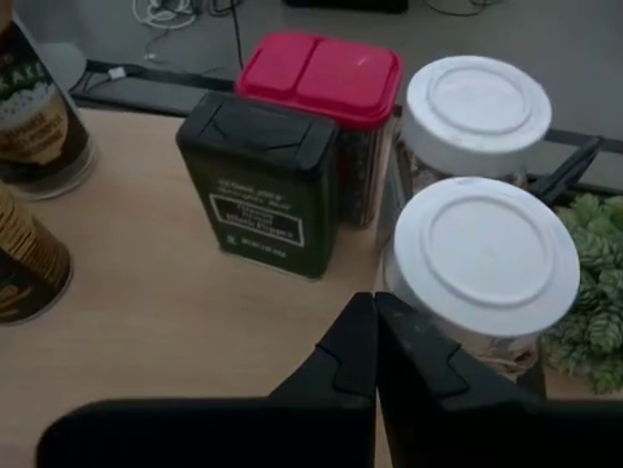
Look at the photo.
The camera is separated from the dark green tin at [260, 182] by 0.164 metres.
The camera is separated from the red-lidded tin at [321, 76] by 0.176 metres.
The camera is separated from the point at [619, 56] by 1.806 metres.
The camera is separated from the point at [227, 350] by 0.199 metres.
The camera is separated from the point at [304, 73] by 0.181 metres.
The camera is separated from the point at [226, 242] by 0.218 metres.
